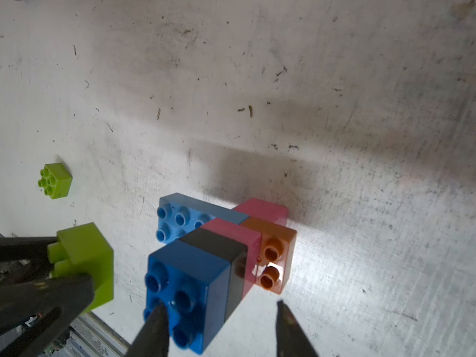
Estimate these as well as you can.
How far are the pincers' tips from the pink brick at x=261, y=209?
Close to 0.098m.

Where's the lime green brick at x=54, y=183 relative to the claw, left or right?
Should be left.

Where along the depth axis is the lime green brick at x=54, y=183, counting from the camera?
The lime green brick at x=54, y=183 sits about 0.308m away.

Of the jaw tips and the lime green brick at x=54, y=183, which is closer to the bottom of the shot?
The jaw tips are nearer the bottom of the shot than the lime green brick at x=54, y=183.

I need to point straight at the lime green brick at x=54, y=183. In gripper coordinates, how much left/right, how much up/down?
Go 0.210m to the left and 0.054m down.

